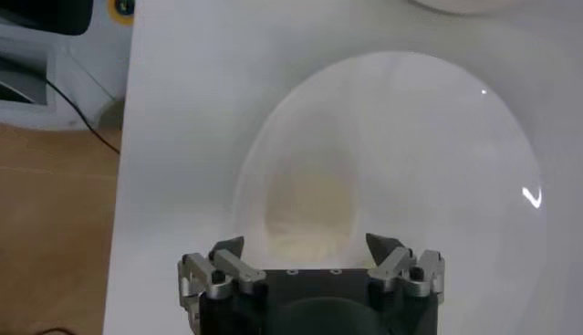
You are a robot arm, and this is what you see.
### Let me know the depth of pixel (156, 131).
about 0.260 meters

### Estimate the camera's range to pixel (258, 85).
about 0.274 meters

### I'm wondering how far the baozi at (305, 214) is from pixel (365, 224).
about 0.061 meters

